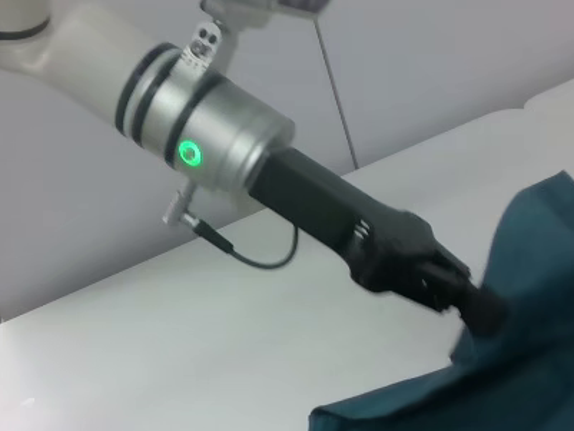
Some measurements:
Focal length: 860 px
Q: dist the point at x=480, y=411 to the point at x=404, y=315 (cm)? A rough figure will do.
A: Looks like 12 cm.
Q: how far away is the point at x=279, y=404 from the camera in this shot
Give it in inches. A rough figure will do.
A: I'd estimate 22 in.
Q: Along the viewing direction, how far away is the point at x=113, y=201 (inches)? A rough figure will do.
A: It's about 31 in away.
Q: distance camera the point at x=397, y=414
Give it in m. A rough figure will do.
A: Around 0.52 m.
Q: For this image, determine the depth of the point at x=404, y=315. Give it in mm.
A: Looks like 613 mm.
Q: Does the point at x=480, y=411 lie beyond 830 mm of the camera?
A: no
